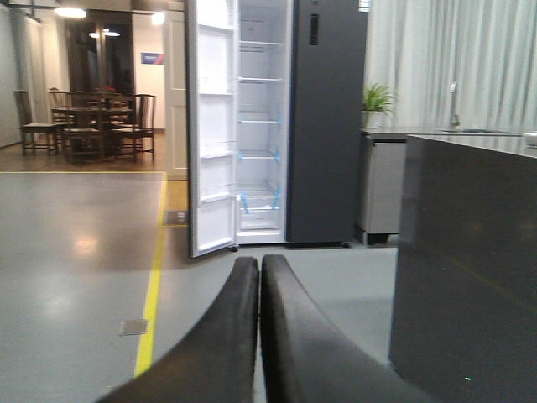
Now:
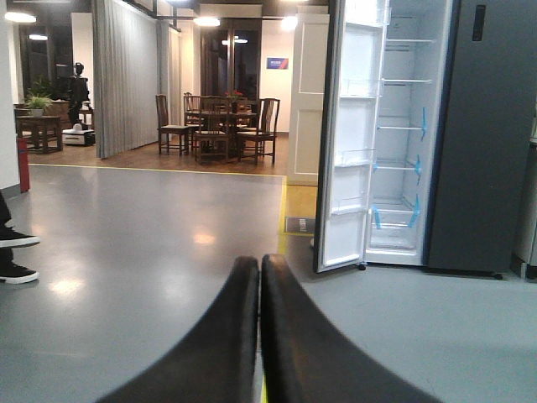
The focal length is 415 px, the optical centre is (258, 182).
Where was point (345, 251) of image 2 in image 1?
[217, 236]
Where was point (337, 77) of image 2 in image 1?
[196, 76]
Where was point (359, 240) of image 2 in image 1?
[230, 225]
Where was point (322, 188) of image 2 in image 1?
[191, 179]
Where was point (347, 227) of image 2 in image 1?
[218, 213]
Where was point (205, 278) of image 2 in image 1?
[78, 276]
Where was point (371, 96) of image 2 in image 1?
[229, 93]
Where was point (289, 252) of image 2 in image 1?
[167, 242]
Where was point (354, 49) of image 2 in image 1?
[209, 49]
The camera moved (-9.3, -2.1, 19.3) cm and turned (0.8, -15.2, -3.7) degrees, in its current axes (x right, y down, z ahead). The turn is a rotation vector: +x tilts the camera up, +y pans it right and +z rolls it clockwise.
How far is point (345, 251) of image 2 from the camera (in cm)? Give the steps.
In image 1: (217, 236)
Lens distortion: small
Without the rotation = (217, 236) rotated by (-0.8, 15.2, 3.7) degrees = (324, 243)
Parallax in x = 324 - 345 = -21 px
Pixels from centre = 324 - 258 = 66 px
Depth = (focal length * move right - pixels from centre * move ahead) / parallax = (415 * (-9.3) - 66 * 19.3) / (-21) = (-3859.5 - 1273.8) / (-21) = -5133.3 / (-21) = 244.4 cm
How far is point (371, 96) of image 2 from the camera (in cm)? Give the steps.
In image 1: (229, 93)
Lens distortion: small
Without the rotation = (229, 93) rotated by (-0.8, 15.2, 3.7) degrees = (346, 99)
Parallax in x = 346 - 371 = -25 px
Pixels from centre = 346 - 258 = 88 px
Depth = (focal length * move right - pixels from centre * move ahead) / parallax = (415 * (-9.3) - 88 * 19.3) / (-25) = (-3859.5 - 1698.4) / (-25) = -5557.9 / (-25) = 222.3 cm
